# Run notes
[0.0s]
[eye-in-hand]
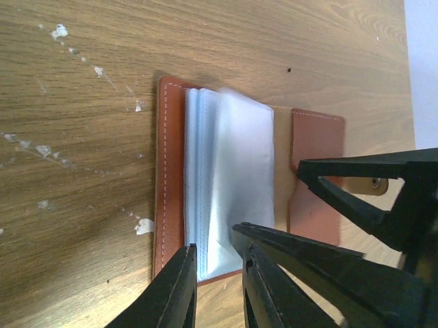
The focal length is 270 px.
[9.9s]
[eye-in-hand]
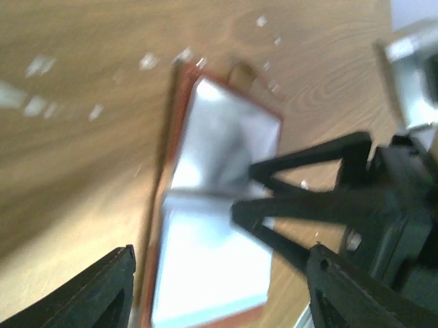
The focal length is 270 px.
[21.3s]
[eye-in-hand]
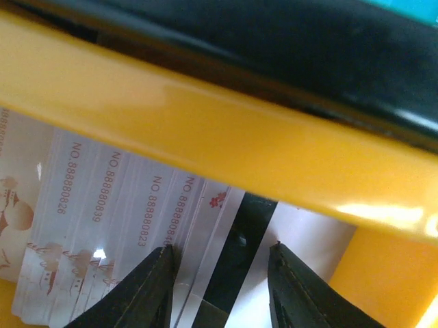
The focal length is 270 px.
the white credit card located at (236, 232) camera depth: 0.090 metres.
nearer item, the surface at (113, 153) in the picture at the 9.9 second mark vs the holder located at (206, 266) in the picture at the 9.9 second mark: The surface at (113, 153) in the picture at the 9.9 second mark.
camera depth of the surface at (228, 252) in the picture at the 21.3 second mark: 0.092 metres.
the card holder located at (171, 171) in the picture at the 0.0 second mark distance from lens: 0.129 metres.
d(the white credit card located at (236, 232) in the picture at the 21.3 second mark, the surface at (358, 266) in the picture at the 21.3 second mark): 0.041 metres.
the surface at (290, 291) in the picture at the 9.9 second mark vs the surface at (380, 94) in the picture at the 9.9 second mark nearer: The surface at (290, 291) in the picture at the 9.9 second mark.
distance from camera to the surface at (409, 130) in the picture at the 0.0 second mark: 0.442 metres.
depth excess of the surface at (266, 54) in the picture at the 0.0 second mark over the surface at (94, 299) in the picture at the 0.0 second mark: 0.080 metres.
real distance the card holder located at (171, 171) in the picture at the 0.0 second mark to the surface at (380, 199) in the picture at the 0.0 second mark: 0.307 metres.
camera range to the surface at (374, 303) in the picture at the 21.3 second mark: 0.076 metres.
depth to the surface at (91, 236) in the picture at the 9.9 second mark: 0.123 metres.
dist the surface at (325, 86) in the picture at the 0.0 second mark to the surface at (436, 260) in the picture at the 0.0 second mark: 0.188 metres.
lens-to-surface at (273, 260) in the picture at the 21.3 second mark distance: 0.090 metres.
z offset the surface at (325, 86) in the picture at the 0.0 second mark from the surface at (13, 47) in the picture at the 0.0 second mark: 0.153 metres.
